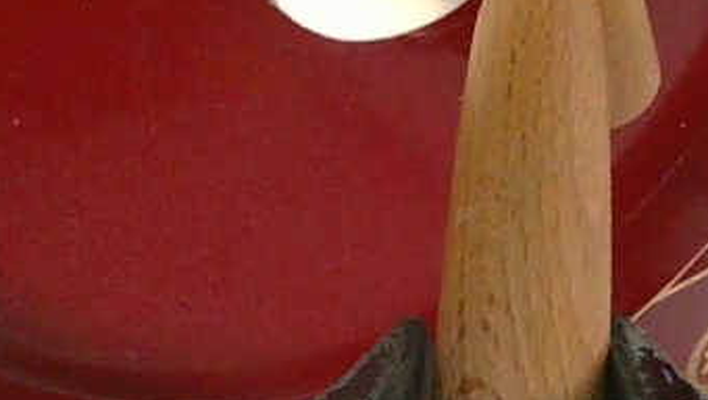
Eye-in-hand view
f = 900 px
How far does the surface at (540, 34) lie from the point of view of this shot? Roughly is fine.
approximately 15 cm
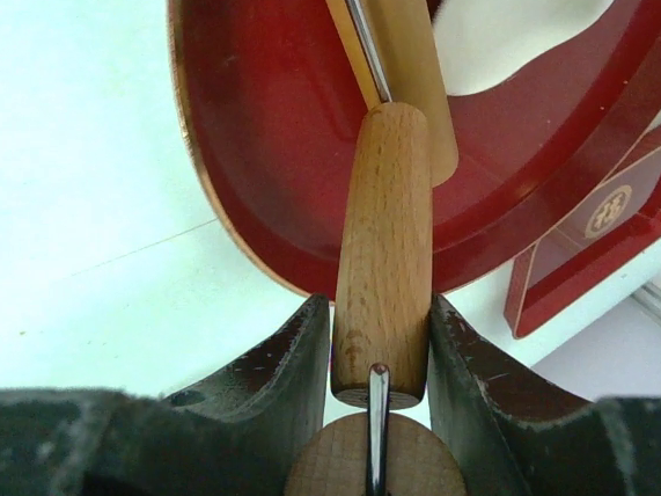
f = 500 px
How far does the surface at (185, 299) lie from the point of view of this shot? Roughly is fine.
approximately 22 cm
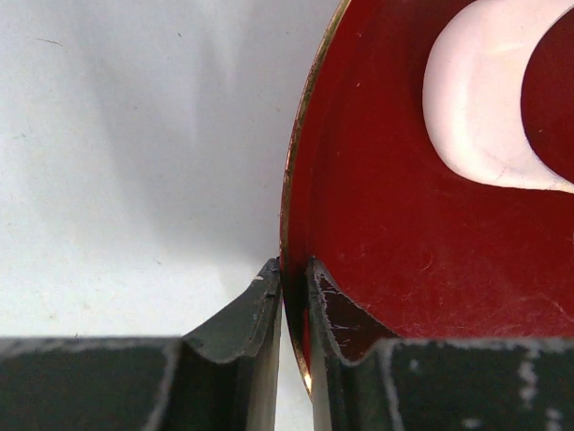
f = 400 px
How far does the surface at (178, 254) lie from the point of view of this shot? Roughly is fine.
approximately 15 cm
